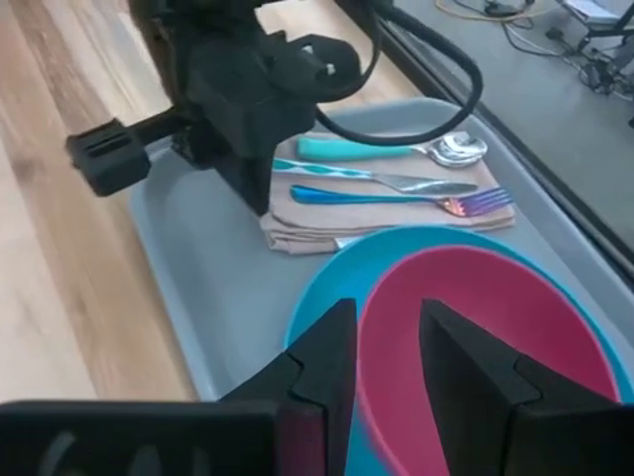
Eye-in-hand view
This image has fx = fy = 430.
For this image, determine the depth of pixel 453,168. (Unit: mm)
I'd estimate 423 mm.
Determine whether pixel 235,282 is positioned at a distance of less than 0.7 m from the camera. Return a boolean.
True
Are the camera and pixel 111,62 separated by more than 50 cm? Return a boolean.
False
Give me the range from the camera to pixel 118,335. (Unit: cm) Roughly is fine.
Close to 27 cm.
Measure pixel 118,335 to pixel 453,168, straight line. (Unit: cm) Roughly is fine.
Straight line: 33 cm.
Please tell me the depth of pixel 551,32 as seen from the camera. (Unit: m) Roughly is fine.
2.76 m.
